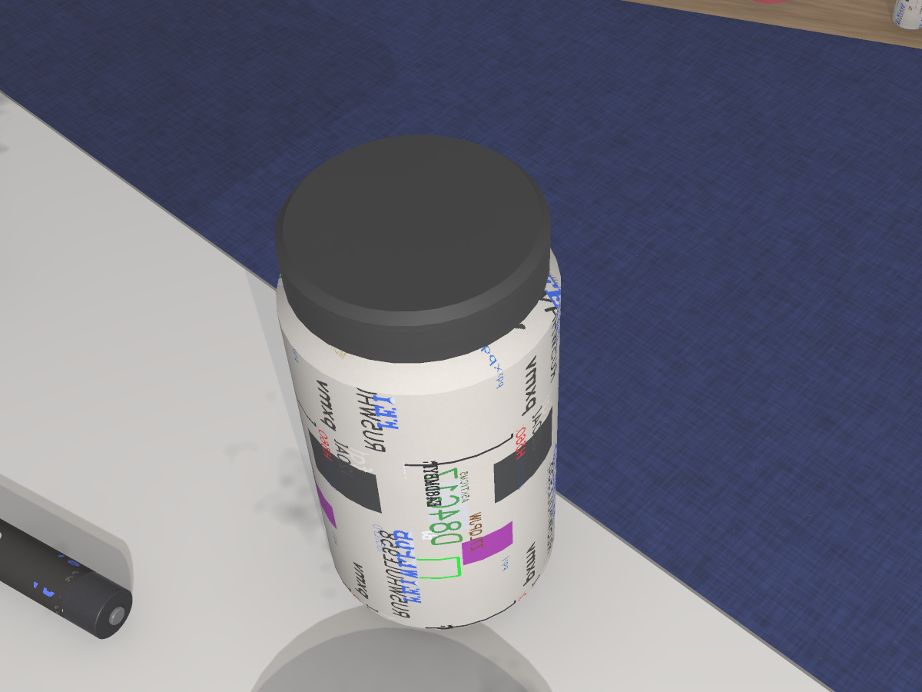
What depth does the camera see the spot at pixel (334, 175) at?
Answer:
Approximately 0.27 m.
Depth reading at the battery at pixel (61, 583)?
Answer:
0.33 m from the camera.
Which is closer: the spot at pixel (1, 11), the jar at pixel (426, 372)?
Answer:
That's the jar at pixel (426, 372).
depth from camera for the spot at pixel (779, 66)
Answer:
Roughly 1.92 m.
The spot at pixel (886, 290) closer than the spot at pixel (162, 63)? (yes/no)
Answer:
yes
